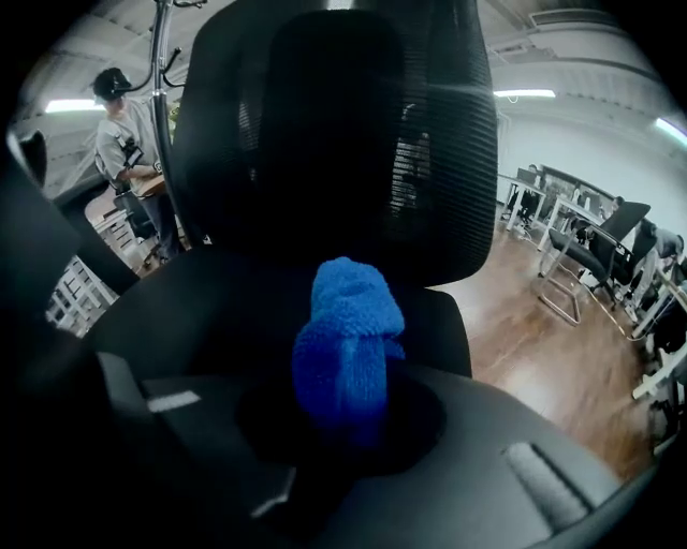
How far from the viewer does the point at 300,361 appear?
2.69 inches

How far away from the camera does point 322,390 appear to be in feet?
0.203

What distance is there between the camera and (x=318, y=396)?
6.2cm

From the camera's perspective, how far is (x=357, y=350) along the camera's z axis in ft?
0.215

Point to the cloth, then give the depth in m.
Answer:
(347, 337), 0.065 m

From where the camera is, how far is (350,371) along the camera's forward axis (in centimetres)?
6.2

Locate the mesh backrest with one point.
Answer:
[345,129]

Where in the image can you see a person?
(125, 129)

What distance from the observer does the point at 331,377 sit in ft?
0.203
